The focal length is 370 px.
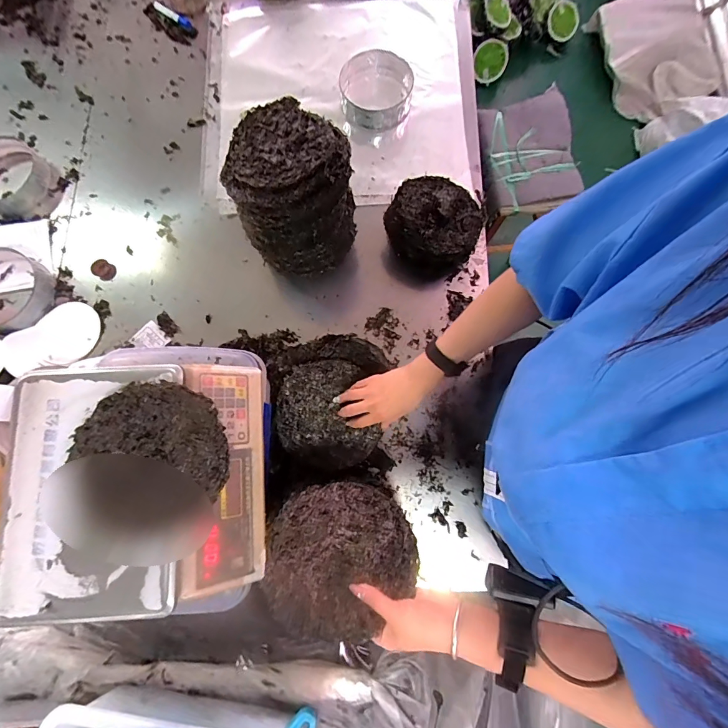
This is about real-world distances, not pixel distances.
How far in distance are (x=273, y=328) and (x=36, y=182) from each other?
2.285 feet

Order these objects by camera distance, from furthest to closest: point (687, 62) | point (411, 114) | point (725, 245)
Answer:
point (687, 62) > point (411, 114) > point (725, 245)

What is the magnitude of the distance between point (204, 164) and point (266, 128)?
15.50 inches

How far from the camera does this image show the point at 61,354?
0.805 meters

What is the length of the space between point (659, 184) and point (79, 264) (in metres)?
1.065

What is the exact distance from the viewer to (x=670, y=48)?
1.455 metres

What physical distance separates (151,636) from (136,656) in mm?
27

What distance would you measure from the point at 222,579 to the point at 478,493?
49.1cm

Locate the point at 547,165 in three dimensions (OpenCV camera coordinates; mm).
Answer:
(534, -578, 1088)

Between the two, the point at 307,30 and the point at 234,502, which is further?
the point at 307,30

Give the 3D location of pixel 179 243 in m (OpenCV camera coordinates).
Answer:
(-0.438, -0.286, 0.886)

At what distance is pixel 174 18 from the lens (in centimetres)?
100.9

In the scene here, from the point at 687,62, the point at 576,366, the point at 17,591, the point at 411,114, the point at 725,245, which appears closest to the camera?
the point at 725,245

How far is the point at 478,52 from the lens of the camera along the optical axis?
146.7 cm

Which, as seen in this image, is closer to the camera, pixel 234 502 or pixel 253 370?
pixel 234 502

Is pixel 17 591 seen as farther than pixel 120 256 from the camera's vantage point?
No

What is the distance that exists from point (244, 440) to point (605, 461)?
47.9cm

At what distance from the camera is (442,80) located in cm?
95.0

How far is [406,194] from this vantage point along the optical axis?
0.804 meters

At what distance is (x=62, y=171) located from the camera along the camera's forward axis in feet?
3.013

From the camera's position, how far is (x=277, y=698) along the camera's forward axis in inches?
20.71

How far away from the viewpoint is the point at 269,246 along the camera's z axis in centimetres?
70.7

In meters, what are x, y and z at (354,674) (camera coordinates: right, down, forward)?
(-0.013, 0.448, 0.540)
